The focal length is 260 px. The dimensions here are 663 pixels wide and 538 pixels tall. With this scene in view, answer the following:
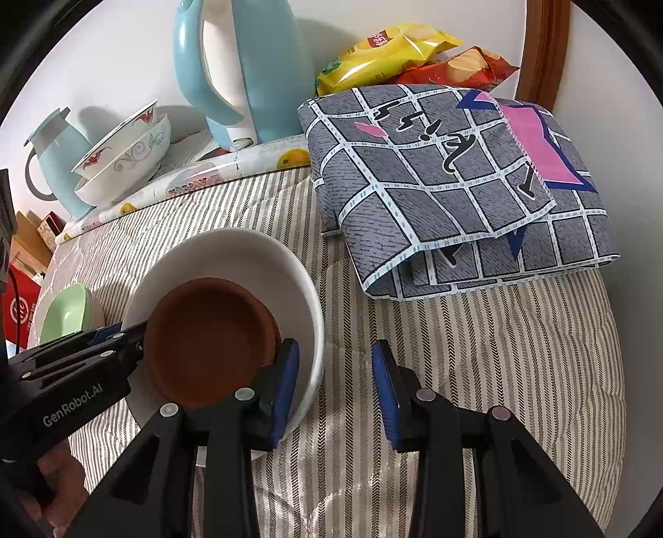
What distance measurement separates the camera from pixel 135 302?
115 millimetres

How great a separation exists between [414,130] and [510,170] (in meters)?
0.083

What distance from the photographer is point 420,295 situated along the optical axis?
0.160 metres

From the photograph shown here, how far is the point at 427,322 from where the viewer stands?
0.154 m

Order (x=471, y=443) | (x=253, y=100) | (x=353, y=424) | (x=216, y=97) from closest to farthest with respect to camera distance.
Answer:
(x=471, y=443) → (x=353, y=424) → (x=216, y=97) → (x=253, y=100)

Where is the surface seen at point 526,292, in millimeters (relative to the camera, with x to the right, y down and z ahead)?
(141, 8, 153)

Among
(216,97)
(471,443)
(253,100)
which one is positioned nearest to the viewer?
(471,443)

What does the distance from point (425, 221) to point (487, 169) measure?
98mm

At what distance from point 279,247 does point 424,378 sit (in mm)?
111

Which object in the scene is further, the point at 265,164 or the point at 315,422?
the point at 265,164

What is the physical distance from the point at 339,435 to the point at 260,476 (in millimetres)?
59

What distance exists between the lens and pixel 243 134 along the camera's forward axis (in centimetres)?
22.6

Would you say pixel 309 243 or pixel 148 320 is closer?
pixel 148 320

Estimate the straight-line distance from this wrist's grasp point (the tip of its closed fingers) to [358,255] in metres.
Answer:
0.051

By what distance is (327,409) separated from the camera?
0.137 metres

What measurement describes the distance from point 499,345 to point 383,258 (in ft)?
0.335

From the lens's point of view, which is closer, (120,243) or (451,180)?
(451,180)

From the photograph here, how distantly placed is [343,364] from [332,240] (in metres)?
0.092

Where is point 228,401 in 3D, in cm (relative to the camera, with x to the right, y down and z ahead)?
(-3.5, 3.8, 7.0)

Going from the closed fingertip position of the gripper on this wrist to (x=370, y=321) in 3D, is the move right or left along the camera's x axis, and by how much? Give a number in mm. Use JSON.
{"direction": "right", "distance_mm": 20}

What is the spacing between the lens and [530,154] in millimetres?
146

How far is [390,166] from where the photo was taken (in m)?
0.146

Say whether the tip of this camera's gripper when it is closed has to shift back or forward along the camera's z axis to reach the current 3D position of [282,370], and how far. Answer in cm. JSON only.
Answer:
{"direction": "back", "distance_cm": 4.0}

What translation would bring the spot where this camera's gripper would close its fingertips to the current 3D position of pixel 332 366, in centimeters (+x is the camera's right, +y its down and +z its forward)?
(-0.4, 1.5, 2.0)

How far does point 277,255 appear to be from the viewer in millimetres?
121

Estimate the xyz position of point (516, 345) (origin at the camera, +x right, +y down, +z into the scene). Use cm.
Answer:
(12.1, 4.3, 13.8)

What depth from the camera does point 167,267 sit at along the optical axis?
12.6 cm
